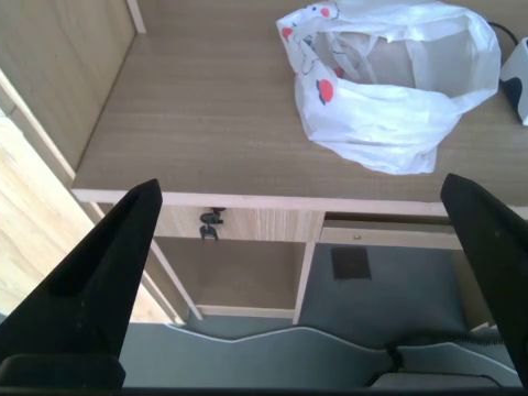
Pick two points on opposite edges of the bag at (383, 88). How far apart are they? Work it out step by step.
Physical span ≈ 25.4 cm
Opposite edges: (295, 88), (496, 88)
Apparent span = 496 - 295 = 201 px
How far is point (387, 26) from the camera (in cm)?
53.1
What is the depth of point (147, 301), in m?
0.815
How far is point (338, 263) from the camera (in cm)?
112.7
